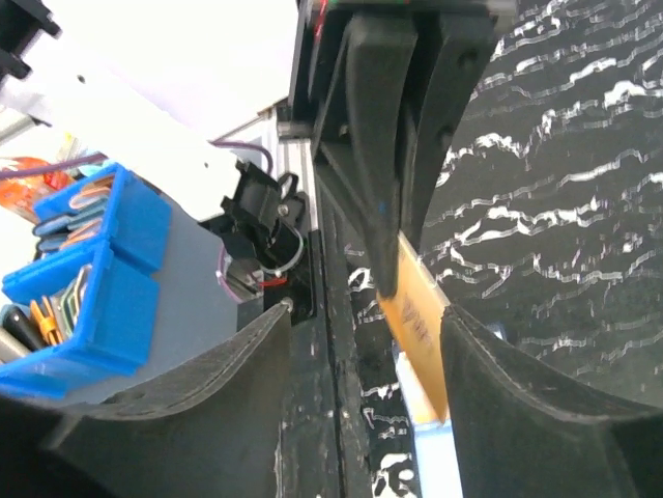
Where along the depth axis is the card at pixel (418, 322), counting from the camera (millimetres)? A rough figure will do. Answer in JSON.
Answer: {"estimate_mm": 191}
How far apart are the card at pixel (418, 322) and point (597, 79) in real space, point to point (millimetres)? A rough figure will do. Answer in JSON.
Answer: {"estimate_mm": 467}
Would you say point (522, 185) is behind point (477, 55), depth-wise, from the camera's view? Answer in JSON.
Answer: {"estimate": true}
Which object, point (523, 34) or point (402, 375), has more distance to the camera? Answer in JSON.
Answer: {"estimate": "point (523, 34)"}
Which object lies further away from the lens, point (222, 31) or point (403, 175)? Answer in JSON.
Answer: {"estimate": "point (222, 31)"}
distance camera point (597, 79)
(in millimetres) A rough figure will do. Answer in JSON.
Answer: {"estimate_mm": 495}
